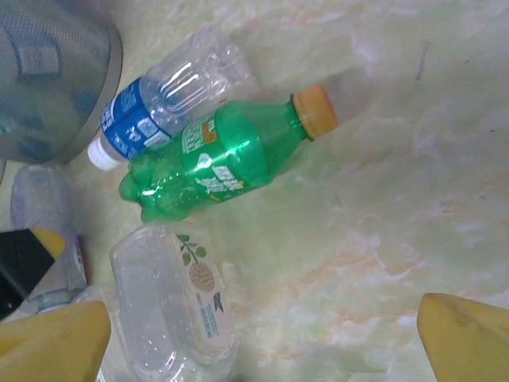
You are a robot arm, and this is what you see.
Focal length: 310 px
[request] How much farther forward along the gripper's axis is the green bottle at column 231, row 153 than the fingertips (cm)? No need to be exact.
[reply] 11
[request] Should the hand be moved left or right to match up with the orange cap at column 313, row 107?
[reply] right
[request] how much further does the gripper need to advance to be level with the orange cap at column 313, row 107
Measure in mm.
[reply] 113
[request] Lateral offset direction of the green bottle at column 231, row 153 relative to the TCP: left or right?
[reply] left
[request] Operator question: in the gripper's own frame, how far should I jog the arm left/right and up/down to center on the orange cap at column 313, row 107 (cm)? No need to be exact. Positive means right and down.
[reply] [3, -4]
